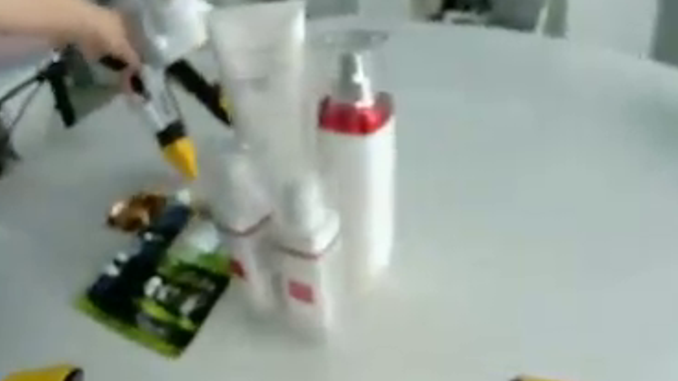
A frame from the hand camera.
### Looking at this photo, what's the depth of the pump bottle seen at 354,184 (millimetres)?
217

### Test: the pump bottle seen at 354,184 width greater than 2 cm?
yes

